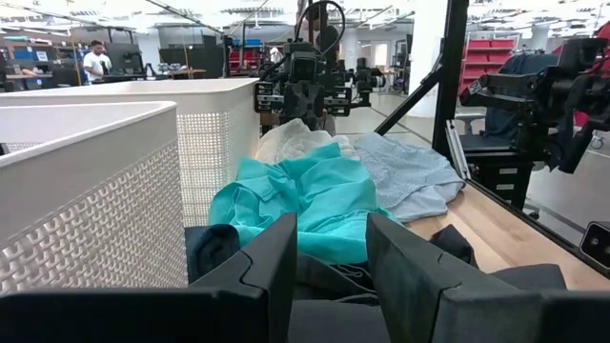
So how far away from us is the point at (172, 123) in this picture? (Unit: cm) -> 21.0 cm
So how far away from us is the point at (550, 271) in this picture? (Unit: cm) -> 28.7 cm
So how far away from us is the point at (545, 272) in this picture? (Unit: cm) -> 28.7 cm
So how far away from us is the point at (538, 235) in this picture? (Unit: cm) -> 45.3 cm
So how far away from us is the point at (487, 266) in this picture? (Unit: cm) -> 39.1 cm
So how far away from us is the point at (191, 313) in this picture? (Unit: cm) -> 3.4 cm
